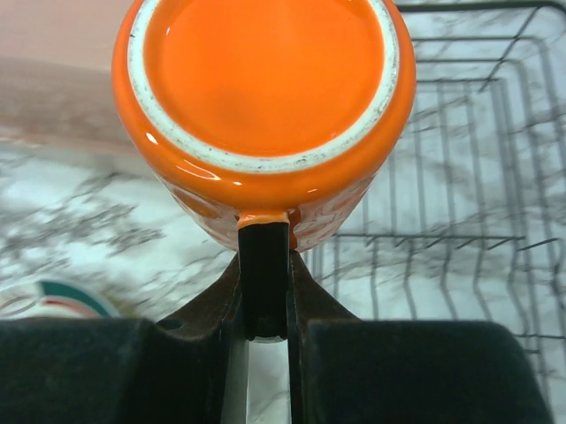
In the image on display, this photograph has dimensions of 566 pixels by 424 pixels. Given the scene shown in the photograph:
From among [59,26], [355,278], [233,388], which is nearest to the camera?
[233,388]

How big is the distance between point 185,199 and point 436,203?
0.36m

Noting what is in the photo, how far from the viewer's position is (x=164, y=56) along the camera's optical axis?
0.286ft

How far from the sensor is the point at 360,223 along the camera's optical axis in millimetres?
396

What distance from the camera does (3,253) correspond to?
0.43m

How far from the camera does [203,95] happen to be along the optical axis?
8.5 cm

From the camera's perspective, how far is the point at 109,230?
0.42m

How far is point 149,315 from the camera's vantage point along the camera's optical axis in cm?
38.9

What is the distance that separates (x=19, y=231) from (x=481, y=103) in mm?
601

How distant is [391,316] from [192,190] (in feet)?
1.09

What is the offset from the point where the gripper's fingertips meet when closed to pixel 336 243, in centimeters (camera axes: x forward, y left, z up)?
(24.3, -6.4, -1.4)

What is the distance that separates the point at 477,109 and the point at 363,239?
0.716 feet

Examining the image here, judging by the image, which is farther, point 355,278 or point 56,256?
point 56,256

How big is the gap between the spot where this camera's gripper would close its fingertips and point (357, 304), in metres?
0.25

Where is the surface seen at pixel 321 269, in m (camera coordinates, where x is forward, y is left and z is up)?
(0.385, -0.040, -0.062)

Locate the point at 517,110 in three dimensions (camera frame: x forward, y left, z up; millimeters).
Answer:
(416, -282, 125)

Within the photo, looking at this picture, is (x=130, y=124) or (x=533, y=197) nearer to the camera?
(x=130, y=124)

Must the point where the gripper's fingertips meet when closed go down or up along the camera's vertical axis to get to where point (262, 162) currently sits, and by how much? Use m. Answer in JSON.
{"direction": "up", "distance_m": 0.031}

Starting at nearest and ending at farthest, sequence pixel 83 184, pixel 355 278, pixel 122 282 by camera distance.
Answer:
pixel 355 278 → pixel 122 282 → pixel 83 184

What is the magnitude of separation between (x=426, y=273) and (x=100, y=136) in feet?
1.16

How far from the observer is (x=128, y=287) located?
0.40m

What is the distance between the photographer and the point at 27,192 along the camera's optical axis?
0.45m

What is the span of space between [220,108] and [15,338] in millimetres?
64

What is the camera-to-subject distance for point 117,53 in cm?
8.6

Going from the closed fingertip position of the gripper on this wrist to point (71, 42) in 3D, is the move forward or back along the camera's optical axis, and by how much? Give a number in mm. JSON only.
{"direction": "forward", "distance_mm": 92}

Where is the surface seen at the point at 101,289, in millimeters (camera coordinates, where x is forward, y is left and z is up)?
(404, 216, -88)

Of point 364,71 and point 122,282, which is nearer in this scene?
point 364,71
